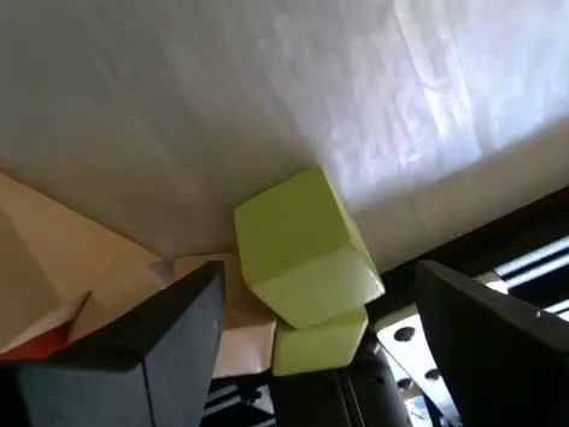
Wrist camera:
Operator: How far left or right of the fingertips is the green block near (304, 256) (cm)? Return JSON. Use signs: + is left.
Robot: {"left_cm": 0.4}
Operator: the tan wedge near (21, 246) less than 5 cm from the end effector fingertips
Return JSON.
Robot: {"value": false}
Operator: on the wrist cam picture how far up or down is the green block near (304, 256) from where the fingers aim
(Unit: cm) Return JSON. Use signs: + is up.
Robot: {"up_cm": 1.1}
